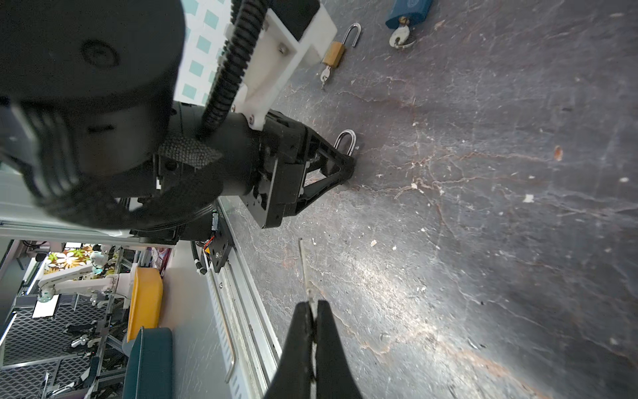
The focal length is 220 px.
<question>For this photo, is the key at (304, 269) or the point at (548, 46) closer to the camera?</question>
<answer>The point at (548, 46)</answer>
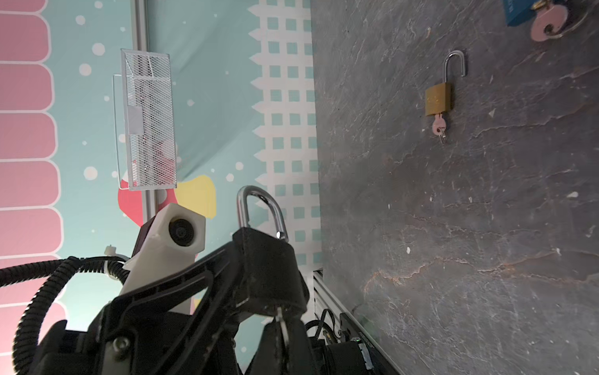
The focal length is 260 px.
<question>For this photo, is the point at (238, 242) or the point at (172, 234) closer to the camera?</question>
<answer>The point at (238, 242)</answer>
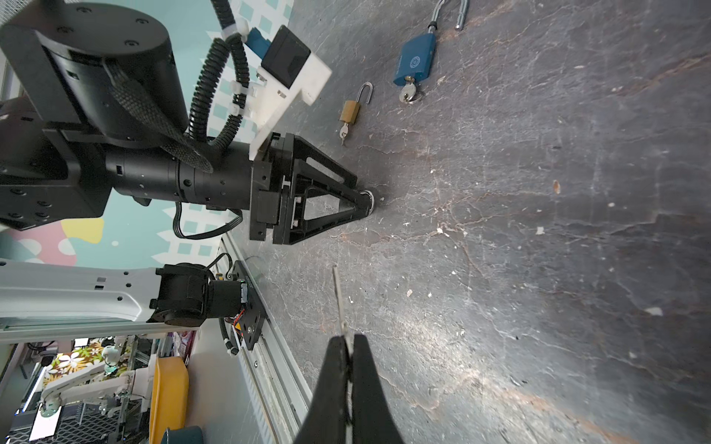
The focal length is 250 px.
<question>For this photo, is the brass-yellow padlock at (349, 111) or the point at (109, 261) closer to the camera?</question>
<answer>The brass-yellow padlock at (349, 111)</answer>
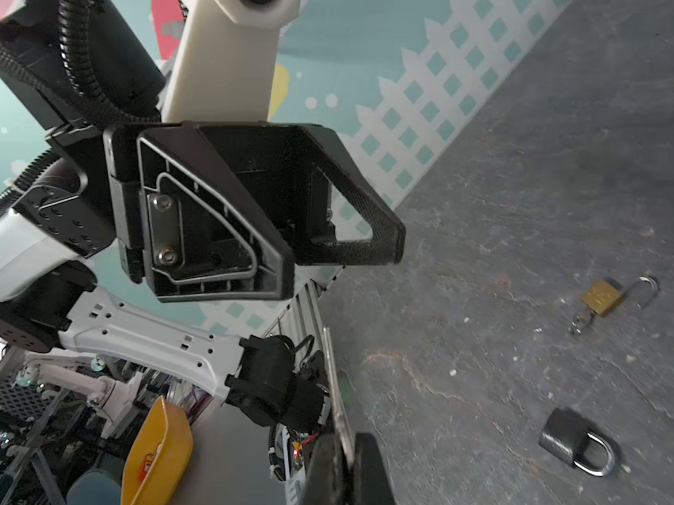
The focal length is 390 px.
<question>For this photo, is the point at (424, 399) or the point at (459, 158) closer to the camera?</question>
<answer>The point at (424, 399)</answer>
